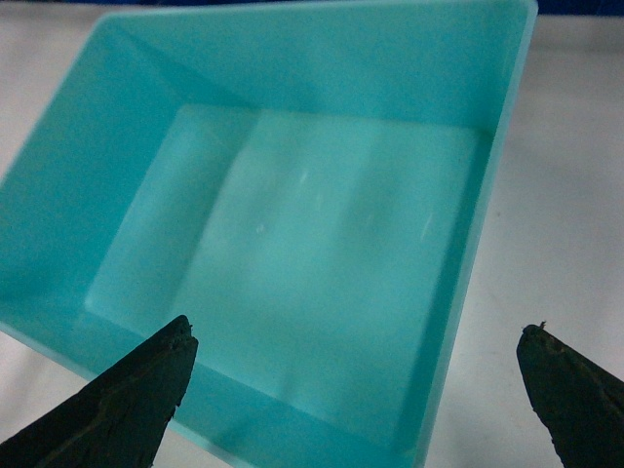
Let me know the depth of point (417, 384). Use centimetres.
Approximately 23.1cm.

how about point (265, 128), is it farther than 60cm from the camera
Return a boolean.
false

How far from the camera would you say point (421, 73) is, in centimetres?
That's 24.9cm.

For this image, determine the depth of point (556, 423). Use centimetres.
That's 8.7cm.

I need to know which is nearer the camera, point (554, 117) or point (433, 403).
I'd say point (433, 403).

